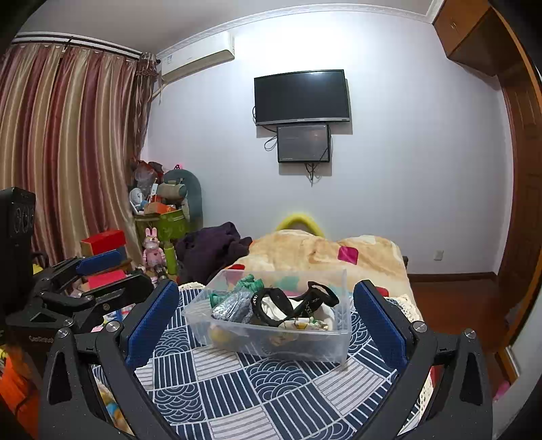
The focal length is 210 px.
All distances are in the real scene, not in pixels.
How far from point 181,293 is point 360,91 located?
172.5 cm

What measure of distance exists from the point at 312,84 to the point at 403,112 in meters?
0.751

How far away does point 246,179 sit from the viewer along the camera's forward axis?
5.748 ft

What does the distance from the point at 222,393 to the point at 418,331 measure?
27.3 centimetres

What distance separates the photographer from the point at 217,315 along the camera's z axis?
0.291 m

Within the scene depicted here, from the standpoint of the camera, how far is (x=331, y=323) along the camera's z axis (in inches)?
11.11

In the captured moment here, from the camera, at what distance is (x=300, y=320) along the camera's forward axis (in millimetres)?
245

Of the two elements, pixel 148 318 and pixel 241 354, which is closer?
pixel 148 318

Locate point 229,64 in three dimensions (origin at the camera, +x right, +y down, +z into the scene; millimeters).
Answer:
(-328, -1495, 1513)

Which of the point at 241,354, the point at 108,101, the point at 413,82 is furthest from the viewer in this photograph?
the point at 108,101

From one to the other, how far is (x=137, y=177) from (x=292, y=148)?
5.166 feet

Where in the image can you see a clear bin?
(271, 342)

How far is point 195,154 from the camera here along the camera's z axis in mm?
1844

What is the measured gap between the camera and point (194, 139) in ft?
5.942

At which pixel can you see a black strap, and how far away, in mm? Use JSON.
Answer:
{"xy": [279, 297], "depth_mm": 300}

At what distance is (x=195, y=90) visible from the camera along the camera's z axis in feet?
5.516

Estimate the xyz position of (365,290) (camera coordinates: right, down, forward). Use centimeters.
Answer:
(5.4, 3.5, 9.9)

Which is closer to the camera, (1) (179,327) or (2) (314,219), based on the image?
(1) (179,327)

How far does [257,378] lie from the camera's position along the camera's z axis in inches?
9.46
